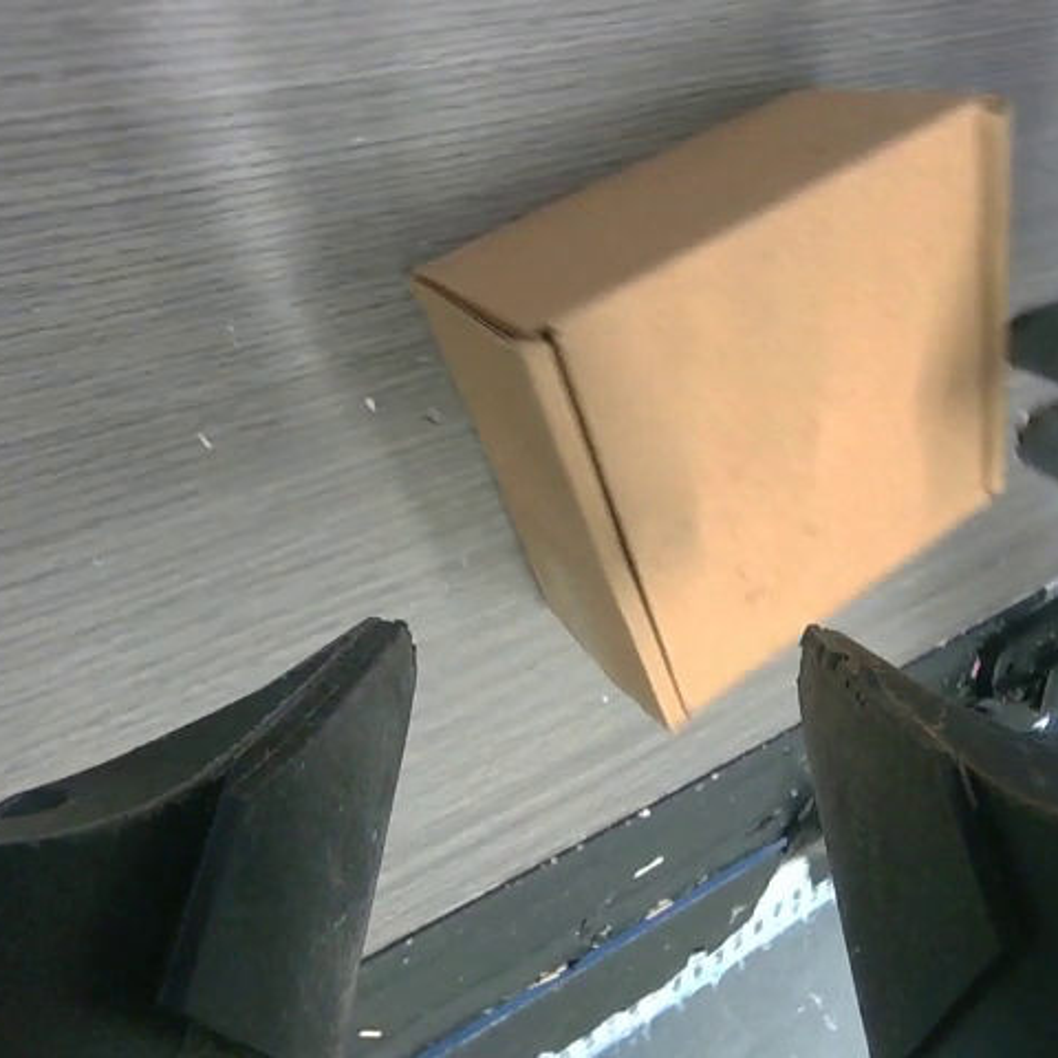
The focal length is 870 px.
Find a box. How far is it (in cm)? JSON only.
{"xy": [726, 362], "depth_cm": 16.0}
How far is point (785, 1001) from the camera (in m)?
0.433
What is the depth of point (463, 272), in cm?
17.1
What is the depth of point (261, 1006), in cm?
8.5
